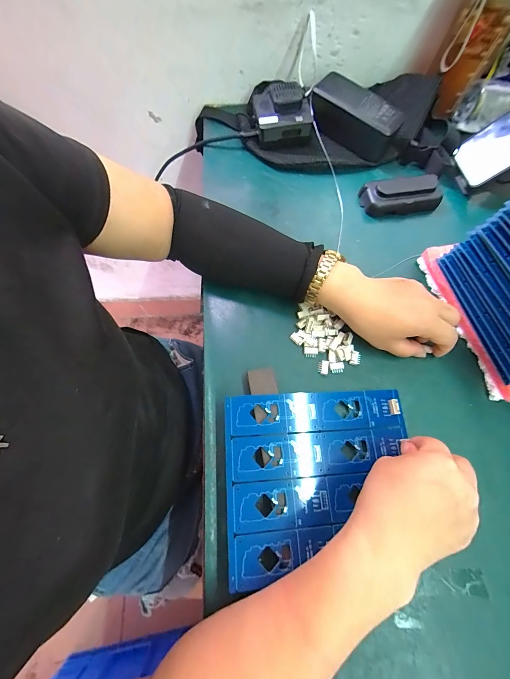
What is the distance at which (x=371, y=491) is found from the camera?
0.220 m

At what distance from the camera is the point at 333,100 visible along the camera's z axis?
0.405 m

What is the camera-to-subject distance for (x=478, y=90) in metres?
0.376

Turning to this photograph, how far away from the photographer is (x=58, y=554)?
150 millimetres

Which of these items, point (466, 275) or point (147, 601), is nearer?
point (466, 275)

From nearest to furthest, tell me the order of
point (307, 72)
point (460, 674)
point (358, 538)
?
point (358, 538), point (460, 674), point (307, 72)

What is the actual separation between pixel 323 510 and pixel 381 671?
0.131 m

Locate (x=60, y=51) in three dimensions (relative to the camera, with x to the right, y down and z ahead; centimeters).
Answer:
(-27.2, -40.4, 40.2)

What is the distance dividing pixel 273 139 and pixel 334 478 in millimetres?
455

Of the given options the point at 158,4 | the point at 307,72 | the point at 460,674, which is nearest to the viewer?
the point at 460,674

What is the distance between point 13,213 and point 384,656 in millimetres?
430

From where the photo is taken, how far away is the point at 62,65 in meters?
0.416

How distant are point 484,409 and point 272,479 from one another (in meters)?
0.246

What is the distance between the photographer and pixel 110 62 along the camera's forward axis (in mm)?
421

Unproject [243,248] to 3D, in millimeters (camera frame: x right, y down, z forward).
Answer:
(-14, -105, 331)

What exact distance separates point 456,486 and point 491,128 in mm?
464

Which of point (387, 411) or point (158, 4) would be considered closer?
point (387, 411)

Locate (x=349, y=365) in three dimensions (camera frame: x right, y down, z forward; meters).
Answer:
(0.107, 0.030, 0.325)

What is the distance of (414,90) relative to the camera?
403mm

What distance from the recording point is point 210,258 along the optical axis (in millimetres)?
344

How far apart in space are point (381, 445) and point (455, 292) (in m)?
0.197

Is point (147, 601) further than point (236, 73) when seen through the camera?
No

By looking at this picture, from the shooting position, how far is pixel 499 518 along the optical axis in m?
0.281
